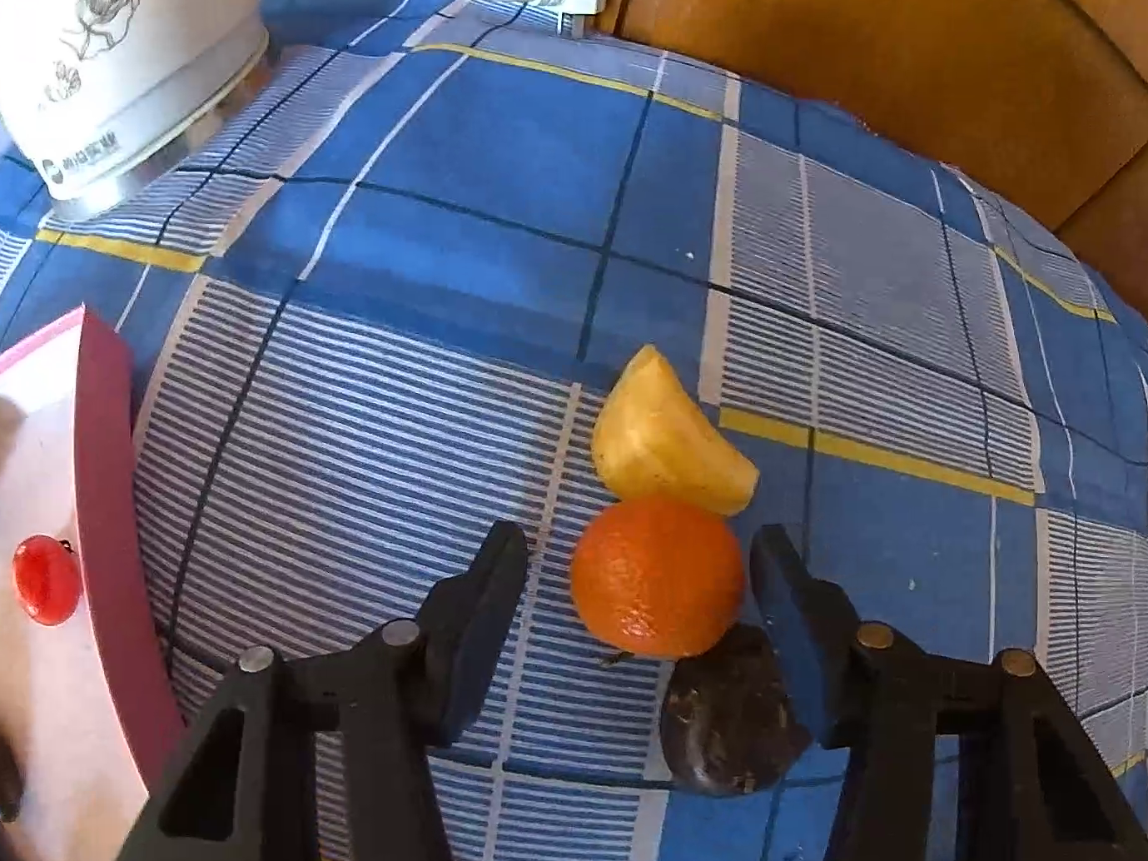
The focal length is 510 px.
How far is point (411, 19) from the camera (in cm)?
21.0
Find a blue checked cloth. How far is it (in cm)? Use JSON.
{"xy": [380, 309], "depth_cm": 13.6}
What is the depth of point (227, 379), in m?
0.11
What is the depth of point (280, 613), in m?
0.10
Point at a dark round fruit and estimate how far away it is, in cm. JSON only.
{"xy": [732, 737], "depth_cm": 9.5}
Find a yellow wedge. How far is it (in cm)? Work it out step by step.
Location: (653, 444)
Endpoints: (614, 493), (705, 417)
Size in pixels = √((705 - 614)² + (493 - 417)²) = 119 px
Physical size ≈ 2.8 cm
Distance = focal length · physical size / size in pixels = 510 · 2.8 / 119 = 12.0 cm
